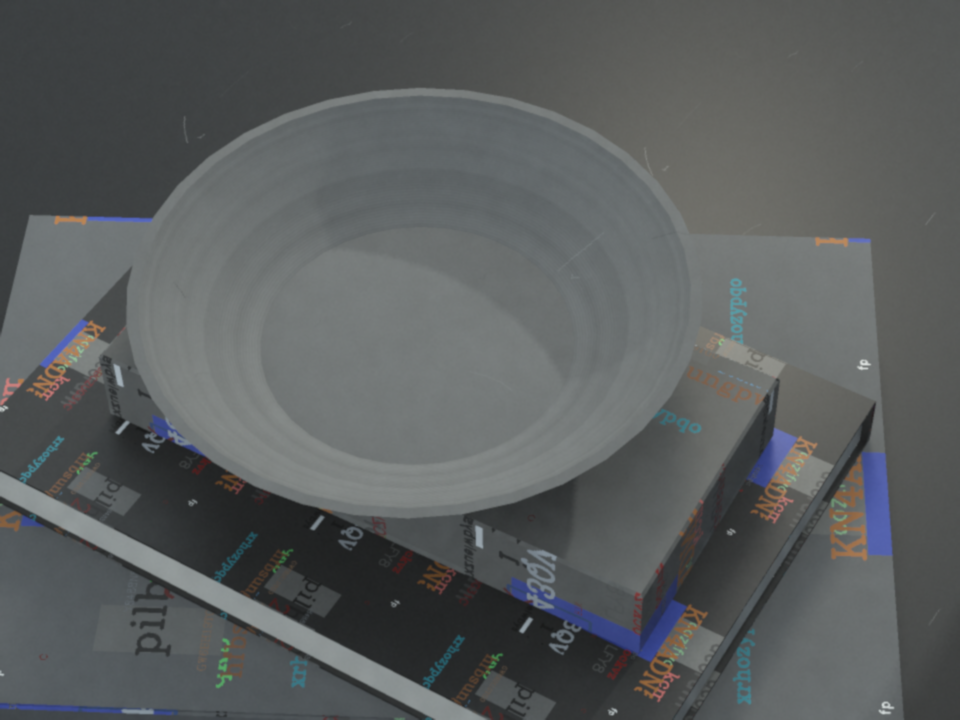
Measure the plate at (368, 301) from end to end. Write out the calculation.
True size ≈ 14.4 cm
Endpoints: (127, 295), (701, 311)
Size in pixels = √((701 − 127)² + (311 − 295)²) = 574 px
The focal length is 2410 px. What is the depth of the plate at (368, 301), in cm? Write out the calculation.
Depth = focal length × true size / size in pixels = 2410 × 14.4 / 574 = 60.5 cm
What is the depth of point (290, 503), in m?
0.627
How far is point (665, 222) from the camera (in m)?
0.623
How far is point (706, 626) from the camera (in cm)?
60.1
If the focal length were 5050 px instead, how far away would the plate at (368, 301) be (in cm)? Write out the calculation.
Depth = focal length × true size / size in pixels = 5050 × 14.4 / 574 = 126.7 cm
